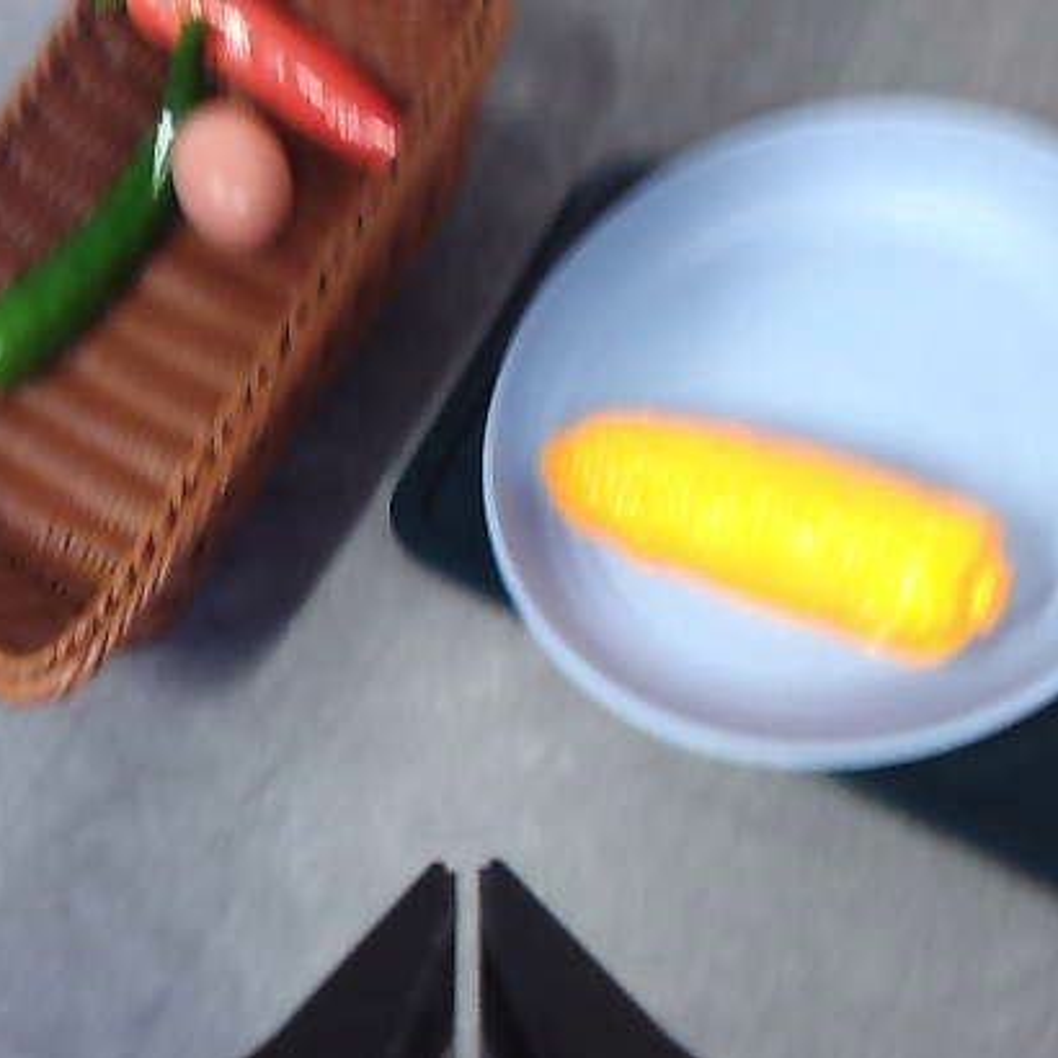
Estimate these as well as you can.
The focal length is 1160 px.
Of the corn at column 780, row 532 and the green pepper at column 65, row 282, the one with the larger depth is the green pepper.
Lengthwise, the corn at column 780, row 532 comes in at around 13 cm.
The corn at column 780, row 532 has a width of 5 cm.
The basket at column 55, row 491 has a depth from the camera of 46 cm.
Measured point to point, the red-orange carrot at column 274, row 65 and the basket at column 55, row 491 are 18 cm apart.
